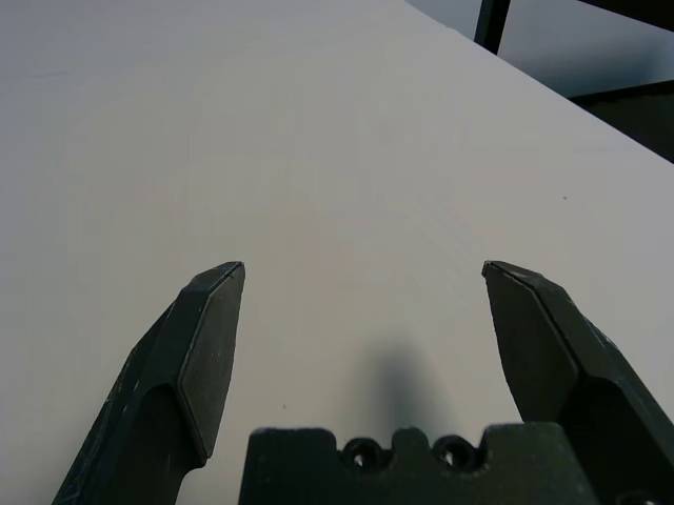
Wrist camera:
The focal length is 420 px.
1. Looking at this photo, is the spot at pixel (222, 327) or the spot at pixel (522, 462) farther from where the picture was taken? Tell me briefly.
My answer is the spot at pixel (222, 327).
2. In this image, is the spot at pixel (160, 369) over 3.3 cm away from the camera?
yes
3. Who is nearer to the camera, the spot at pixel (645, 484) or the spot at pixel (539, 392)? Tell me briefly.
The spot at pixel (645, 484) sits closer.
4. If you stretched a string from the spot at pixel (539, 392) straight to the spot at pixel (645, 484), how long would it be? Use centimeters. Tell me briefly.
roughly 2.5 cm
5. Does the spot at pixel (145, 430) fall at a range of less than 10 cm from the camera?
yes
6. How much distance separates the camera from the spot at pixel (164, 364)? Use centimeters. Tell me briefly.
It's 8.1 cm away.
7. If you measured straight from the spot at pixel (145, 430) to the spot at pixel (164, 364) with a ruler, what would you get? Use centimeters. Tell me briefly.
The distance is about 1.2 cm.
